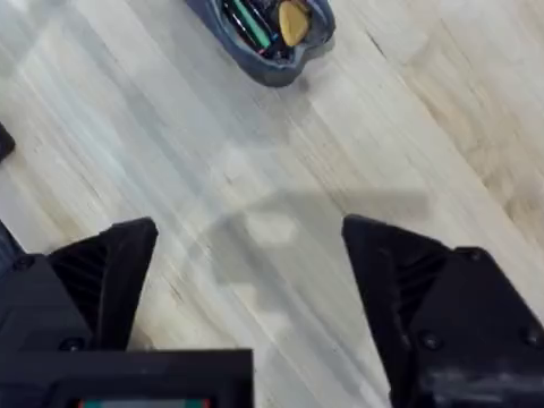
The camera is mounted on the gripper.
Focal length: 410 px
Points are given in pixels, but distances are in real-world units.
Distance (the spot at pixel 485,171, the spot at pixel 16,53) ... 52.5 cm
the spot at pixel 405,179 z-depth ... 44.8 cm
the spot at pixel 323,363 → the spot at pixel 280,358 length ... 4.8 cm
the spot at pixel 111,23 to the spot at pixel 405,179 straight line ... 36.0 cm
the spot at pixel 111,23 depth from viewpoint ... 44.1 cm
